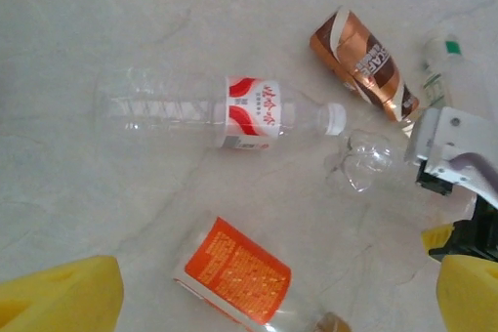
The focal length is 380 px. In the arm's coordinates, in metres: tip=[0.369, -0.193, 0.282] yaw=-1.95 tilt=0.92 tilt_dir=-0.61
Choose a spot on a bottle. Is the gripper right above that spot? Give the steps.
Bottle: at (222, 266)
Where the gripper would land: (194, 295)
Offset right in the picture ≈ 0.018 m
Offset up in the picture ≈ 0.020 m
Picture right, in the arm's axes = (cos(yaw), sin(yaw)) = (cos(-1.95), sin(-1.95)) = (-0.370, -0.929)
Picture up, in the arm's axes = (-sin(yaw), cos(yaw)) = (0.929, -0.370)
Move = offset right · picture right + offset up · picture up = 0.018 · (-0.370, -0.929) + 0.020 · (0.929, -0.370) = (0.012, -0.024) m
New position = tip + move = (0.369, -0.193) + (0.012, -0.024) = (0.381, -0.217) m
Distance to move = √(0.012² + (-0.024)²) = 0.027 m
Lined up (within 0.02 m)? 0.027 ≥ 0.02, so no
